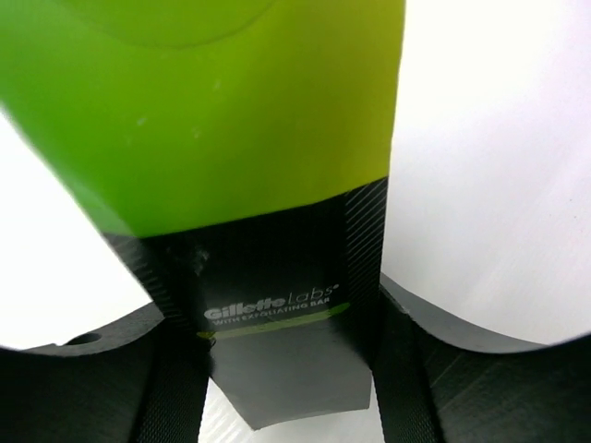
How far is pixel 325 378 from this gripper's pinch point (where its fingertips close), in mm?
43

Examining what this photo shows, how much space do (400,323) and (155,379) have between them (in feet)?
0.203

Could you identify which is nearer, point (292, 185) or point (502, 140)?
point (292, 185)

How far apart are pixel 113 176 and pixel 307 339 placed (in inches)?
2.80

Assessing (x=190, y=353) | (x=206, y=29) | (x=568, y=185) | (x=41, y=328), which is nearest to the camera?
(x=206, y=29)

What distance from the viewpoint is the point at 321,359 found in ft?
0.389

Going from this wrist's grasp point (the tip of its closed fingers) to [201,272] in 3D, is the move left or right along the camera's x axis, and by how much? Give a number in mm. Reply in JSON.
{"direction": "left", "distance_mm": 18}

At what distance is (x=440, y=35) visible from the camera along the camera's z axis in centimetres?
31.4

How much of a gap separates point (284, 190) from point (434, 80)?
0.904ft

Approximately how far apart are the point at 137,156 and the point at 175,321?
49 millimetres

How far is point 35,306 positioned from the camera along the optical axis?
0.218 meters

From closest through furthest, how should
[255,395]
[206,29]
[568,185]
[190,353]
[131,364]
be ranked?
[206,29]
[131,364]
[190,353]
[255,395]
[568,185]

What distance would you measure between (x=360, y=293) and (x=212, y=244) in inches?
1.72

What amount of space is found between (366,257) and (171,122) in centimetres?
5.3

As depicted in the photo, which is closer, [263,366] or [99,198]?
[99,198]

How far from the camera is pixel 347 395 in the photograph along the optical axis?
149mm

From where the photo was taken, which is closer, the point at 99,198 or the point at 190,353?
the point at 99,198

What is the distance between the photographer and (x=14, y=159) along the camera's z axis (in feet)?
0.865

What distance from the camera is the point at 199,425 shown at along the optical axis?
115 mm

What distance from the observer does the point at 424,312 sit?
0.093 meters

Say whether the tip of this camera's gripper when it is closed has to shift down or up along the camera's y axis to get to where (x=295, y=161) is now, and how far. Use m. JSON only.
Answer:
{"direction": "up", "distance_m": 0.032}

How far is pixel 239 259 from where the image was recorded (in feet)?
0.255

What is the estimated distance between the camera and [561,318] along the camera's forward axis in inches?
8.33

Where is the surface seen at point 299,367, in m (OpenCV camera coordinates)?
(0.002, 0.049, 0.121)

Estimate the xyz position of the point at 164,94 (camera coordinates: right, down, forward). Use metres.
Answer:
(-0.019, -0.019, 0.053)

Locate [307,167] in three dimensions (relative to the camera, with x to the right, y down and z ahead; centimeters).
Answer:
(0.3, -1.0, 6.5)

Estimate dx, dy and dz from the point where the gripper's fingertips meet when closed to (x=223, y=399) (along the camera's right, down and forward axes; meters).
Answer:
(-0.037, 0.076, 0.047)
